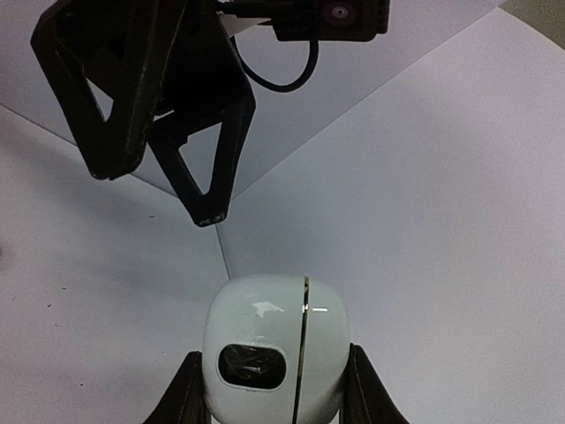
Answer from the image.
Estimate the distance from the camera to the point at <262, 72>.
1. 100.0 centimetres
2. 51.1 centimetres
2. 51.1 centimetres
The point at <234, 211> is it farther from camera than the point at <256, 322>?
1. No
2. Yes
2. Yes
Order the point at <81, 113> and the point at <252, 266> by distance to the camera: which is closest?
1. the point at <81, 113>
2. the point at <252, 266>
1. the point at <81, 113>
